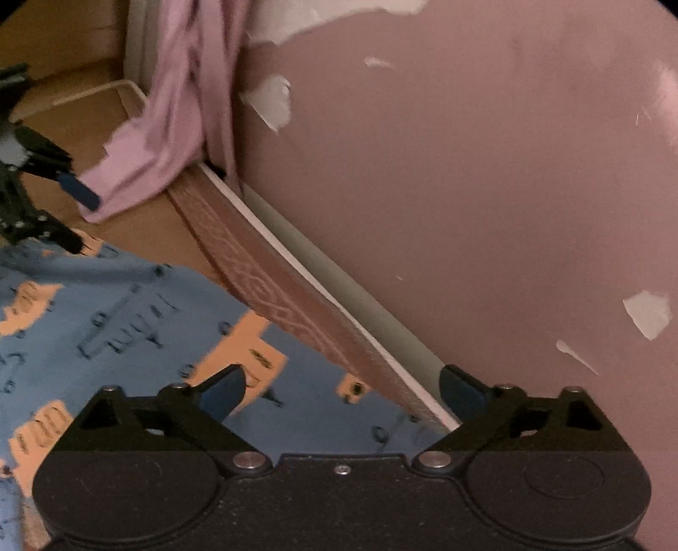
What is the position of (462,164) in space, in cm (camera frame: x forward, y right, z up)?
(16.2, 6.7, 7.3)

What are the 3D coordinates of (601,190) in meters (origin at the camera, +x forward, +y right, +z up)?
(0.106, 0.121, 0.048)

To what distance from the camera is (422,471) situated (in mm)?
54

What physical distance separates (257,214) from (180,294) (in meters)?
0.129

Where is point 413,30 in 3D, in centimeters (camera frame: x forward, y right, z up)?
(14.3, 4.3, 16.2)

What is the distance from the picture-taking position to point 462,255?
0.602 ft

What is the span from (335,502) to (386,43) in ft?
0.762

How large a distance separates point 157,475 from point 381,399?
154 millimetres

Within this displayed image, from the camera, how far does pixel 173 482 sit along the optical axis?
0.145 feet

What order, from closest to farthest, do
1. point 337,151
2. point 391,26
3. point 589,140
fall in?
point 589,140, point 391,26, point 337,151

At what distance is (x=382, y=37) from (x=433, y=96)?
6.1cm

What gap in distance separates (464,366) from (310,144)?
21.7 cm

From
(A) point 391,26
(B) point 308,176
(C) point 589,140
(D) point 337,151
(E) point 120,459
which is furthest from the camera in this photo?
(B) point 308,176

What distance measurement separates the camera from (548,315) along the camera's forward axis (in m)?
0.150

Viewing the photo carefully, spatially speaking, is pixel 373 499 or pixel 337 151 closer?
pixel 373 499

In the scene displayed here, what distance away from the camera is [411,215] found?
20.3 cm

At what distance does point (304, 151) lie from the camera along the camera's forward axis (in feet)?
0.857

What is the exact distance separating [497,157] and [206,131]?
0.923ft

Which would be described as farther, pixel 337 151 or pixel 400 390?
pixel 337 151

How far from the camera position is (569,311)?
0.139 metres

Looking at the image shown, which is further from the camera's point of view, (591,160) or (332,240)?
(332,240)

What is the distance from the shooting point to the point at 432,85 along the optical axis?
154 mm

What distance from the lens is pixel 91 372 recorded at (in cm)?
14.3
